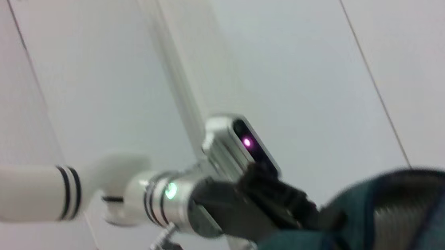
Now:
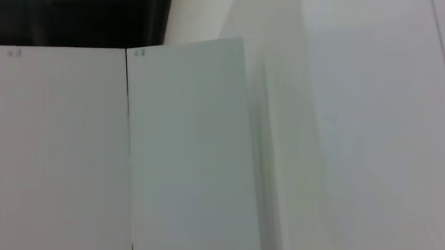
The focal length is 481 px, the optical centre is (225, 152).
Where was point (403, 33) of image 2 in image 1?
out of view
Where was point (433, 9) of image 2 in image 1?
out of view
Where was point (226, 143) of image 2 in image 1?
[138, 64]
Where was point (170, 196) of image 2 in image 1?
[98, 125]
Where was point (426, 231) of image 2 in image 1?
[325, 75]
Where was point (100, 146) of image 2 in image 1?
[13, 95]
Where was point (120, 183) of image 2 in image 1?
[46, 126]
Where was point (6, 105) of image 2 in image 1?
out of view
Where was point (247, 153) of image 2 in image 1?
[160, 68]
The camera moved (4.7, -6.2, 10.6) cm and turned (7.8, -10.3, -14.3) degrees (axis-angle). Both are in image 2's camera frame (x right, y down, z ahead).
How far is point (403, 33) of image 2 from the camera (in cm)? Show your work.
Same point in image 1: out of view, so can't triangulate
Estimated depth ≈ 66.0 cm
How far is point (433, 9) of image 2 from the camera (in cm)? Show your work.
Same point in image 1: out of view, so can't triangulate
Estimated depth ≈ 60.3 cm
